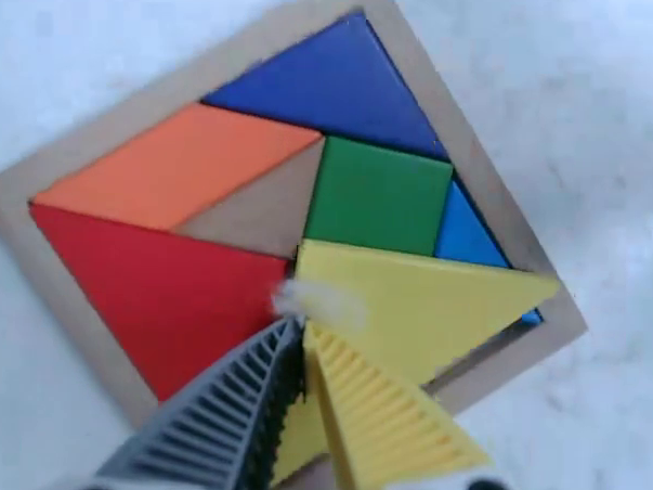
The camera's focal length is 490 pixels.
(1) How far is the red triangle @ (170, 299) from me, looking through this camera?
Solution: ~131 millimetres
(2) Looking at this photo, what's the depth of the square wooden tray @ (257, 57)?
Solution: ~127 millimetres
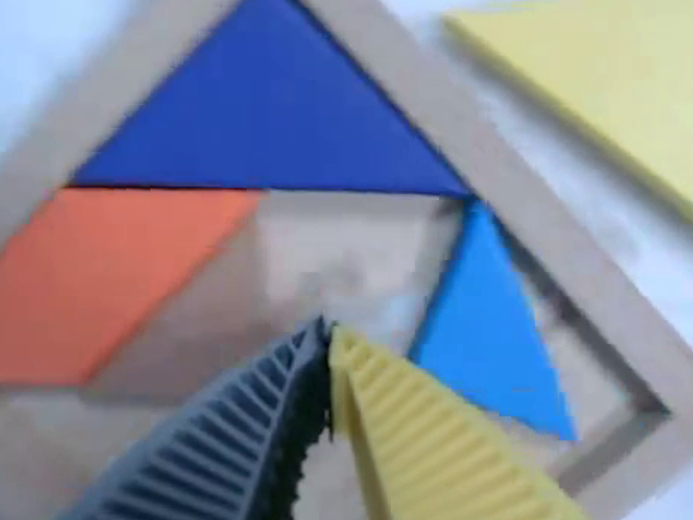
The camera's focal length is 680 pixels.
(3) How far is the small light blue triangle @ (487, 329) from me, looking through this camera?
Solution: ~119 millimetres
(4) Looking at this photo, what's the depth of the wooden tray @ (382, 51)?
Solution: ~108 millimetres
